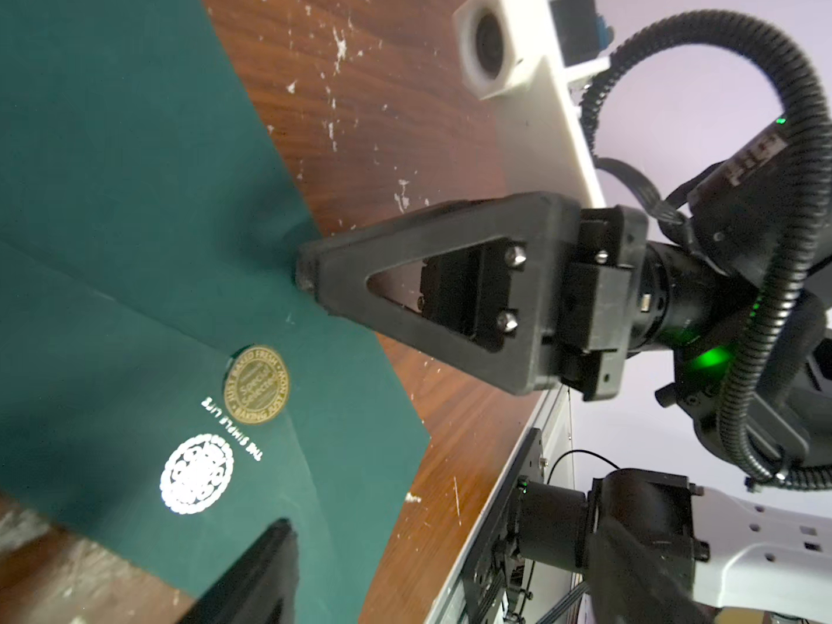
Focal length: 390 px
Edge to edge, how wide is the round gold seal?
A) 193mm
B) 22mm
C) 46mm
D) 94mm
B
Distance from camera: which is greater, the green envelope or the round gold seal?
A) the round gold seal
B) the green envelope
A
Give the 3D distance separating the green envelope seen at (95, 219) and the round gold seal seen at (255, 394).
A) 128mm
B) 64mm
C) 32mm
B
